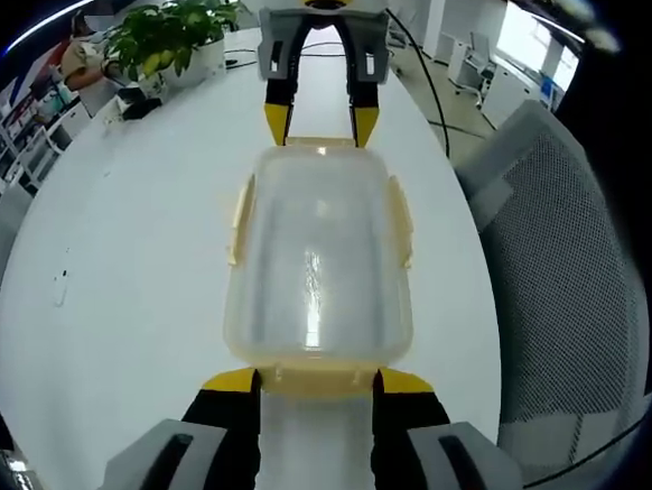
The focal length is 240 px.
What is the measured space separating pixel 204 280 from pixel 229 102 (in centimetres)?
36.9

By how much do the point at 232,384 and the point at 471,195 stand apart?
34.9cm

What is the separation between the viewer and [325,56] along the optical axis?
539 mm

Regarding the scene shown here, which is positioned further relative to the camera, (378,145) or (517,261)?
(378,145)

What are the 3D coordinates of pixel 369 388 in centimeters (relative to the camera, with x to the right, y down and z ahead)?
(2.3, 7.2, 10.3)

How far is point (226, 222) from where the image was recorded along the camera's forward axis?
0.767 ft

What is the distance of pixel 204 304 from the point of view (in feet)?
0.623

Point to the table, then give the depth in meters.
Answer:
[120, 264], 0.205 meters

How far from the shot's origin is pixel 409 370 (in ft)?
0.550

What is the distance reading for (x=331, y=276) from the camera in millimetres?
175

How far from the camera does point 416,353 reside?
0.175 m

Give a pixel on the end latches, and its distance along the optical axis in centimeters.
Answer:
(318, 376), 10.4 centimeters

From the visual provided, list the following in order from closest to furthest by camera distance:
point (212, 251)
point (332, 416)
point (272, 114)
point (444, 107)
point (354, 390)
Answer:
point (354, 390) → point (332, 416) → point (272, 114) → point (212, 251) → point (444, 107)

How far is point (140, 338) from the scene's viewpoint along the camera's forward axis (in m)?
0.167

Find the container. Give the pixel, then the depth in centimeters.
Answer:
(318, 264), 17.7 centimeters

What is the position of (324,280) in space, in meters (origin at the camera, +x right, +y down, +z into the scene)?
(-0.001, 0.026, 0.173)

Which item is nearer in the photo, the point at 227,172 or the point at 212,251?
the point at 212,251

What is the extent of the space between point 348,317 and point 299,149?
14.4 centimetres

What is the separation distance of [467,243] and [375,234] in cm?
12.8

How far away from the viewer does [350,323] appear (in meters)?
0.163
